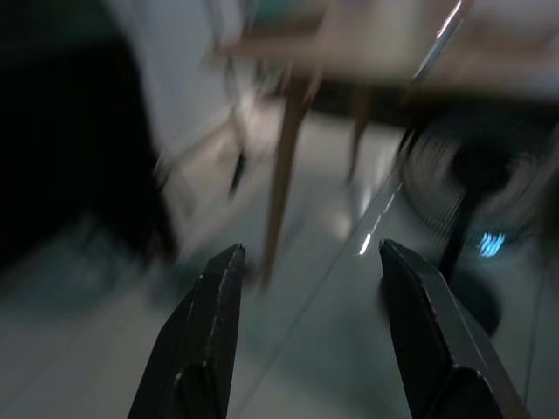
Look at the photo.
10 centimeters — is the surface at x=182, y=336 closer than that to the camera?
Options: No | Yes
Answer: Yes
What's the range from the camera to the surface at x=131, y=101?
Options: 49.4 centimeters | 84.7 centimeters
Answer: 84.7 centimeters
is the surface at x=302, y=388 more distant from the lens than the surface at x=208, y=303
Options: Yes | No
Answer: Yes
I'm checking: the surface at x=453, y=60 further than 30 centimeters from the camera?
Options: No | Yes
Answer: Yes
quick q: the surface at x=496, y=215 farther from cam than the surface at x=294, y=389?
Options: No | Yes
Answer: No
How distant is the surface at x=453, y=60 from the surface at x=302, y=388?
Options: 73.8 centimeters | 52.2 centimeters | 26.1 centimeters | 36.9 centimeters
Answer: 73.8 centimeters
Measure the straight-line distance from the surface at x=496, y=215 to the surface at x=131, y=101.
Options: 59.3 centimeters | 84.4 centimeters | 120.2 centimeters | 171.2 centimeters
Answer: 84.4 centimeters
